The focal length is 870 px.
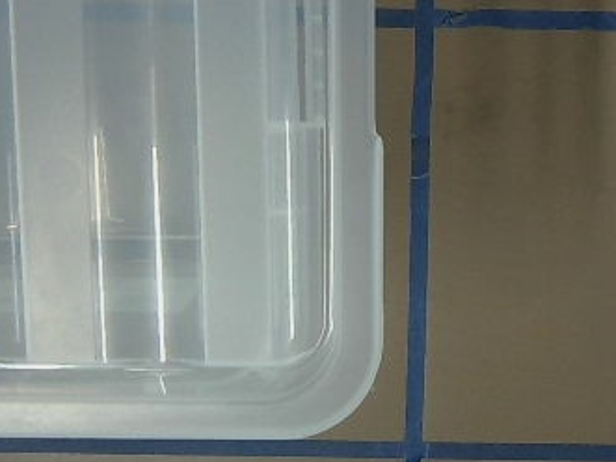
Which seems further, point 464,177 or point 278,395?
point 464,177

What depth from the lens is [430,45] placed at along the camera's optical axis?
45.8cm

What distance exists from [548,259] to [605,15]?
135 millimetres

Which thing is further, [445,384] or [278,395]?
[445,384]

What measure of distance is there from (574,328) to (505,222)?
0.235ft

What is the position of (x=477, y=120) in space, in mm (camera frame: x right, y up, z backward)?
(91, 60, -460)

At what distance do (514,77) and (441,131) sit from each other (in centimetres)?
4.9

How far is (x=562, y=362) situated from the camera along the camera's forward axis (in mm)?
473

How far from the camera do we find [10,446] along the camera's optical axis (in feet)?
1.704

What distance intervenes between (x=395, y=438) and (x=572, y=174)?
0.587ft

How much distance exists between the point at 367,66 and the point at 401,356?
0.729 ft

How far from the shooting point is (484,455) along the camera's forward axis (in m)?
0.486

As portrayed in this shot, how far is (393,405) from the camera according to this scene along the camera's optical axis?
488 millimetres

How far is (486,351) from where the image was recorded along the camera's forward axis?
0.478m

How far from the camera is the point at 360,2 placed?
30.4 centimetres

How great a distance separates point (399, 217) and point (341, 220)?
0.548ft

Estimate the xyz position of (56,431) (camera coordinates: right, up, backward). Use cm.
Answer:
(-8.6, -6.9, -31.6)

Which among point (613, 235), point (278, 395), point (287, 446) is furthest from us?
point (287, 446)

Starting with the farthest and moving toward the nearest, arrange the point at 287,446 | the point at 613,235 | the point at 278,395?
the point at 287,446
the point at 613,235
the point at 278,395

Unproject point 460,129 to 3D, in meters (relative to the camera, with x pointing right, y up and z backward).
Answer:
(0.082, 0.055, -0.462)

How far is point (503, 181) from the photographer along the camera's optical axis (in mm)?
463

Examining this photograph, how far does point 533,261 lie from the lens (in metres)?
0.467
